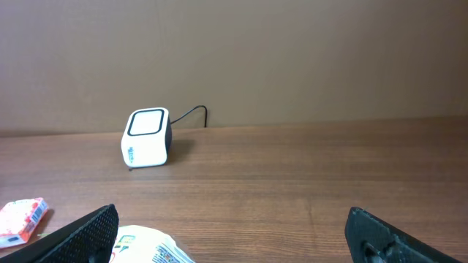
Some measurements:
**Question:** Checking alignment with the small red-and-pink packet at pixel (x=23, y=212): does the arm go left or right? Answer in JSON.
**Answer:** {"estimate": "left"}

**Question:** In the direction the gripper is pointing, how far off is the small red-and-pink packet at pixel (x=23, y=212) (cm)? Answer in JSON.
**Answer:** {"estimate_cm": 20}

